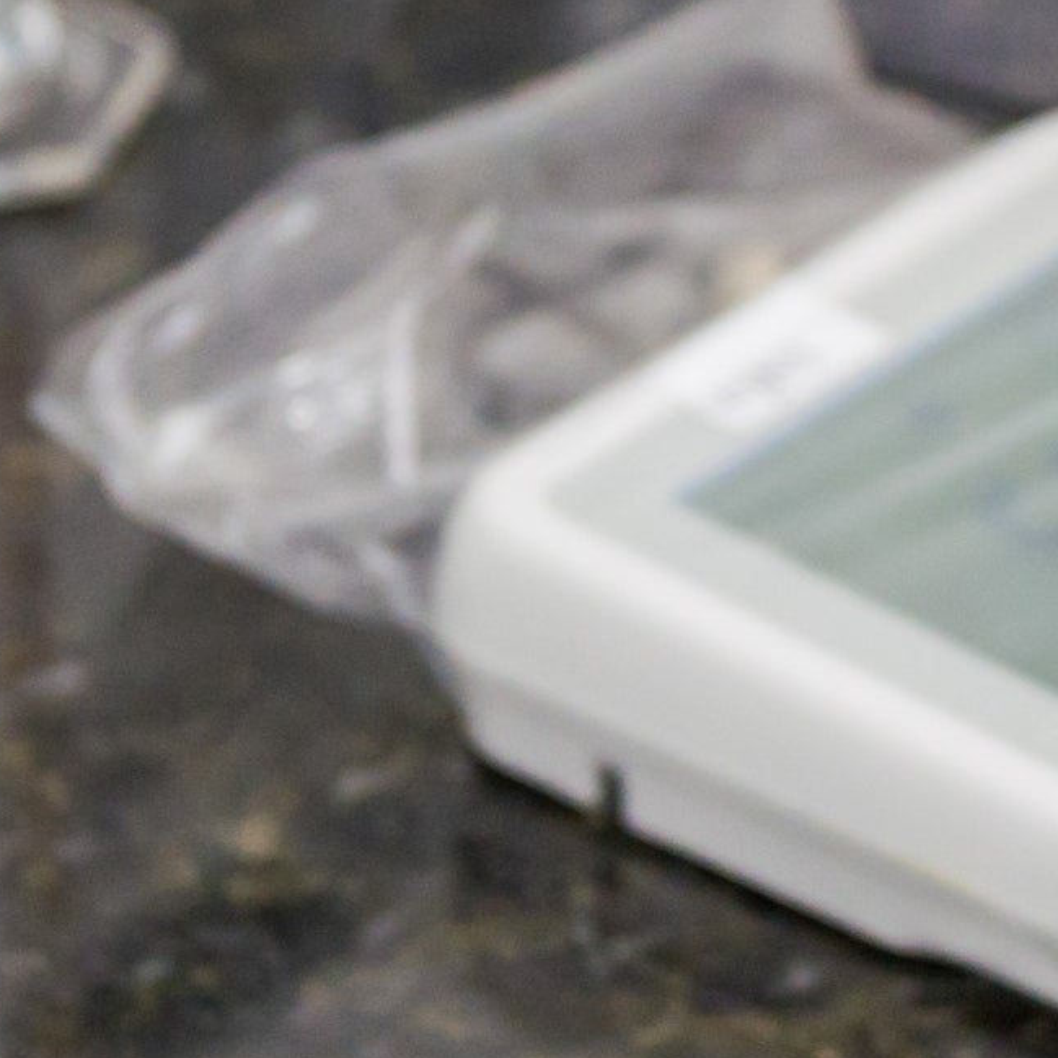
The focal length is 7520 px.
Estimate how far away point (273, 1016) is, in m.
0.93
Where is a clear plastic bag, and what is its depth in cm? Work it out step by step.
Pixel: (476, 289)
Opposite edges: (110, 491), (864, 67)
Size in the image = sqrt((864 - 110)^2 + (491 - 67)^2) = 865 px
Real size: about 12.0 cm
Depth = focal length * real size / size in the image = 7520 * 12.0 / 865 = 104.3 cm
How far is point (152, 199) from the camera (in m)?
1.08
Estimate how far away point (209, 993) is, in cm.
93.6
